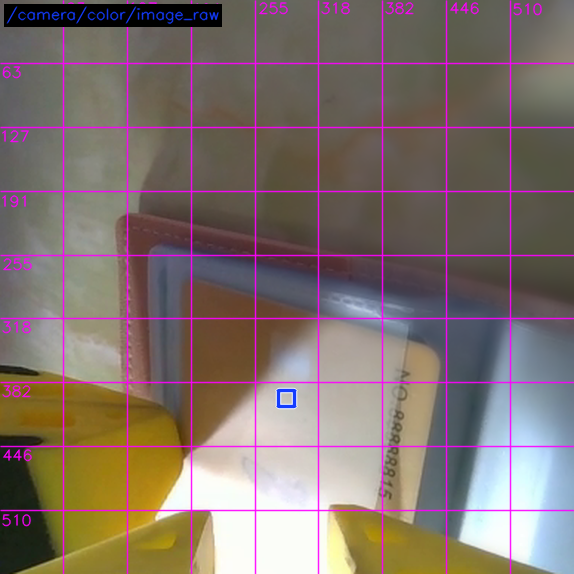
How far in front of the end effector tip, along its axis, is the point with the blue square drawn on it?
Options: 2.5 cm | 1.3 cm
2.5 cm
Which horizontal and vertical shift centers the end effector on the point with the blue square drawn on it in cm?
right 0.3 cm / up 1.0 cm
